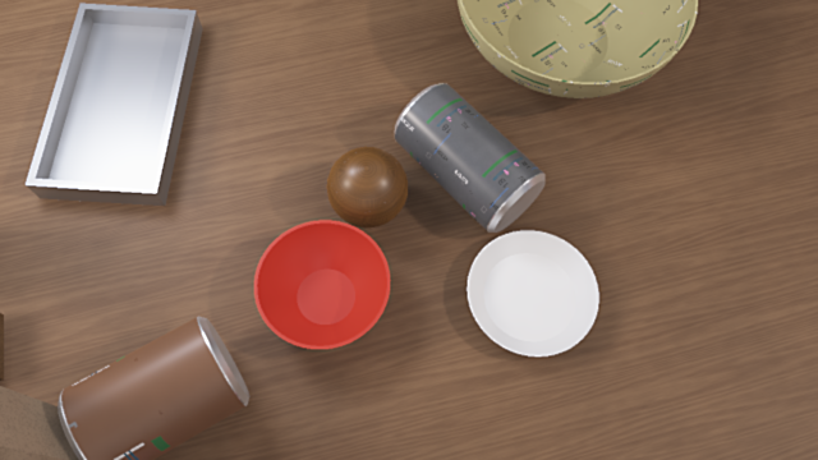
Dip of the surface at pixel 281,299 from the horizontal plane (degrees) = 49
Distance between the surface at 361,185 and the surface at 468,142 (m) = 0.09
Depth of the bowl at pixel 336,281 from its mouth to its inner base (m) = 0.04
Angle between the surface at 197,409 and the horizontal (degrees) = 52
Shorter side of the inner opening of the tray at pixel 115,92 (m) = 0.10
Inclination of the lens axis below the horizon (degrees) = 67
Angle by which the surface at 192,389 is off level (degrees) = 28
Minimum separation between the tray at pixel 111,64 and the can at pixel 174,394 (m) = 0.12
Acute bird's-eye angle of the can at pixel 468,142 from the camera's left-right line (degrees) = 48
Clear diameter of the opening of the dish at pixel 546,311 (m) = 0.10
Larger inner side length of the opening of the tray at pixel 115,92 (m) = 0.18
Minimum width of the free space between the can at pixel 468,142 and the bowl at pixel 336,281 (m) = 0.08
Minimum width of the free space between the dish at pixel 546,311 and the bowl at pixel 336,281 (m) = 0.07
